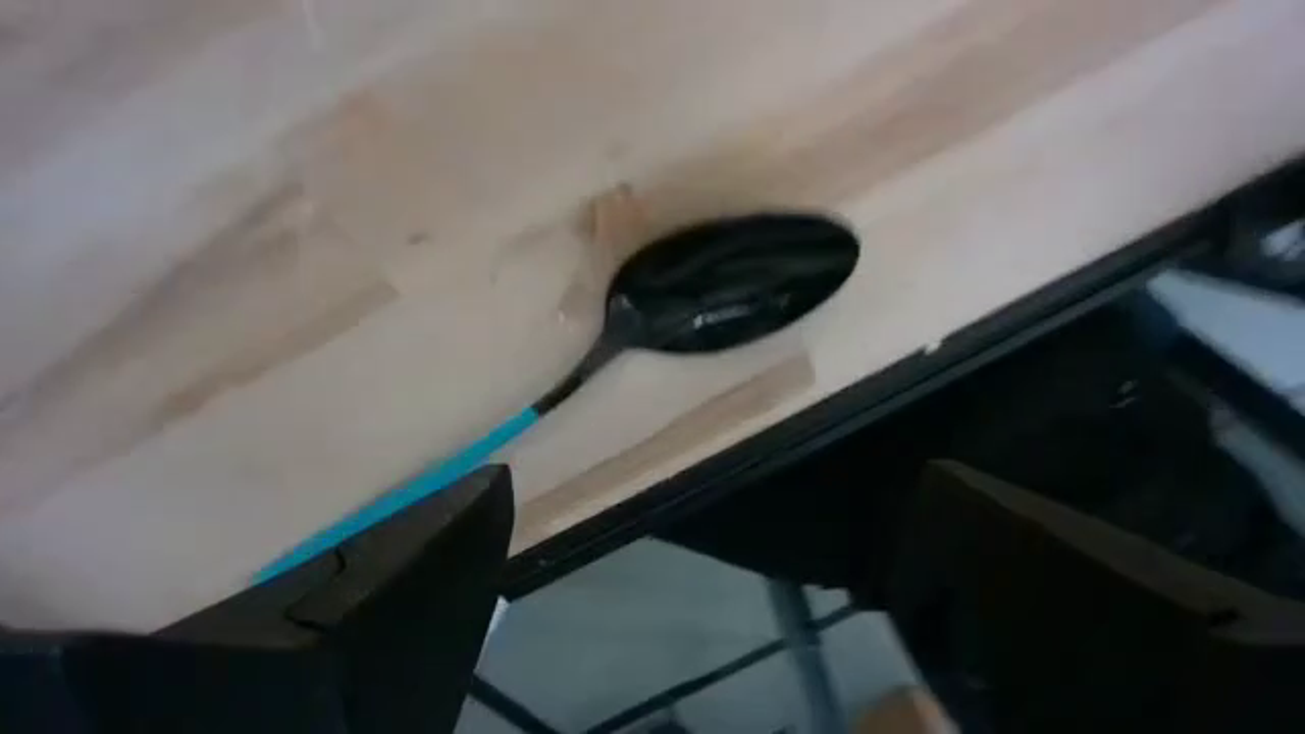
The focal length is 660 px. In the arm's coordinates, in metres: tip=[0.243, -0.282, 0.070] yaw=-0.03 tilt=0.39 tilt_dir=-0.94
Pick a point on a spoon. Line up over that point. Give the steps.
Spoon: at (737, 274)
Where the gripper would land: (623, 269)
Gap right in the picture ≈ 0.029 m
Gap up in the picture ≈ -0.003 m
Picture right, in the arm's axes = (cos(yaw), sin(yaw)) = (cos(-0.03), sin(-0.03)) = (1.000, -0.030)
Picture up, in the arm's axes = (-sin(yaw), cos(yaw)) = (0.030, 1.000)
Move = gap right · picture right + gap up · picture up = 0.029 · (1.000, -0.030) + (-0.003) · (0.030, 1.000) = (0.029, -0.004) m
New position = tip + move = (0.243, -0.282) + (0.029, -0.004) = (0.272, -0.286) m
Length of the move = √(0.029² + (-0.004)²) = 0.029 m
Lined up before the move (within 0.02 m)? 0.029 ≥ 0.02, so no
